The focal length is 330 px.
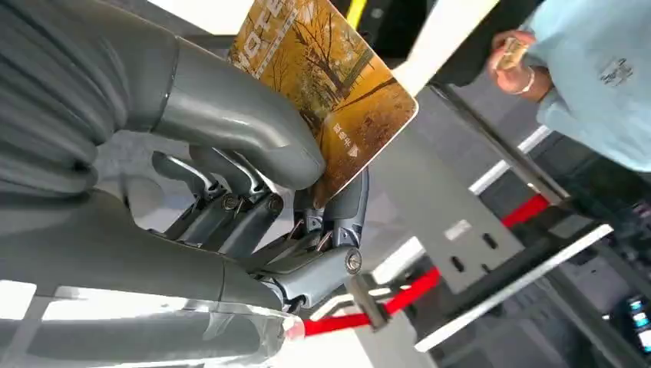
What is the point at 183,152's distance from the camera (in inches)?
56.11

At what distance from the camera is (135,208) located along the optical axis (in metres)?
1.533

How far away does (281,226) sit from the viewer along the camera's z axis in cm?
217.0
